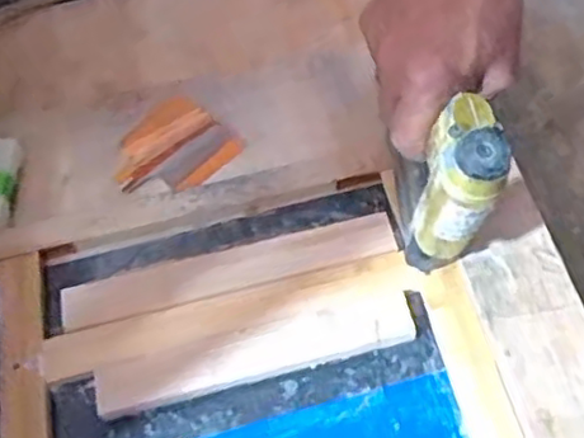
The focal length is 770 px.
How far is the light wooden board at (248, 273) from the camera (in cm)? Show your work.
Edges: (60, 311), (392, 230)
Actual size ≈ 23.0 cm
Size in pixels = sqrt((392 - 60)^2 + (311 - 230)^2) = 342 px
Depth = focal length * actual size / size in pixels = 770 * 23.0 / 342 = 51.8 cm
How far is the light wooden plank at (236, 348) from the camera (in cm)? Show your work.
Edges: (95, 396), (410, 313)
Actual size ≈ 20.7 cm
Size in pixels = sqrt((410 - 95)^2 + (396 - 313)^2) = 326 px
Depth = focal length * actual size / size in pixels = 770 * 20.7 / 326 = 48.9 cm
